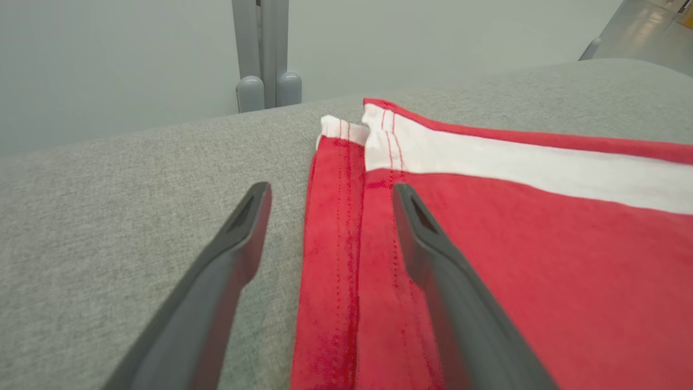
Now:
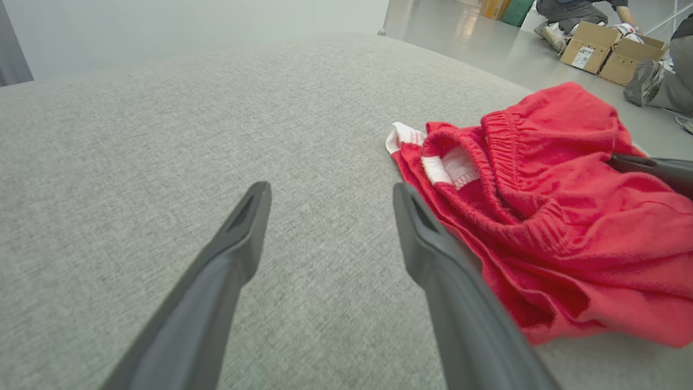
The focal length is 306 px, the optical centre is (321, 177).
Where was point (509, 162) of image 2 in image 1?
out of view
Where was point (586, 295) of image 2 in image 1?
out of view
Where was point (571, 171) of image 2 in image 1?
out of view
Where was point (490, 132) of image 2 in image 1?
out of view
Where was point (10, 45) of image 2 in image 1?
[288, 39]
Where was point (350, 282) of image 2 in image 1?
out of view
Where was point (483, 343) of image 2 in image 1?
on the gripper
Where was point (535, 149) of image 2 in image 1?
out of view
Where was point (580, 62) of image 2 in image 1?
out of view
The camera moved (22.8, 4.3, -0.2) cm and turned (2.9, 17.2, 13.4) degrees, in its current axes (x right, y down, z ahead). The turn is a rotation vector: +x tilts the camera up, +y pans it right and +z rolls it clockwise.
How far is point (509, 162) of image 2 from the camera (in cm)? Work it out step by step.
In image 1: out of view, so can't triangulate
Depth: about 18.6 cm
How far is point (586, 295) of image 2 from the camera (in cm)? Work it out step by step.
In image 1: out of view, so can't triangulate
Depth: about 13.1 cm
